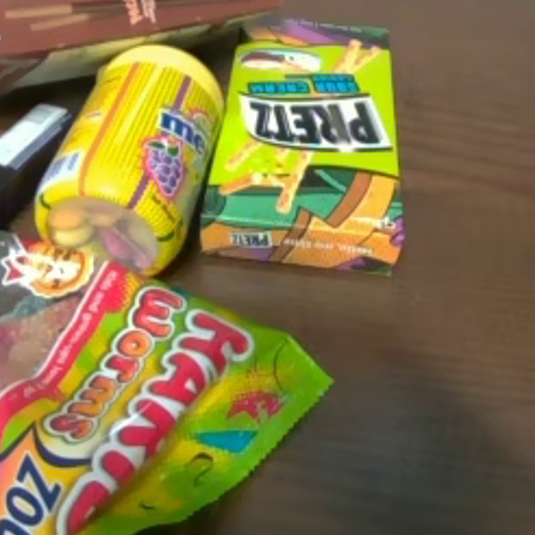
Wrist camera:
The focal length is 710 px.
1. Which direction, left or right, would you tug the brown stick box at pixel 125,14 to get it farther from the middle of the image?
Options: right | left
left
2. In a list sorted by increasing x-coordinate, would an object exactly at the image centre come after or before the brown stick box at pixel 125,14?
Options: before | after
after
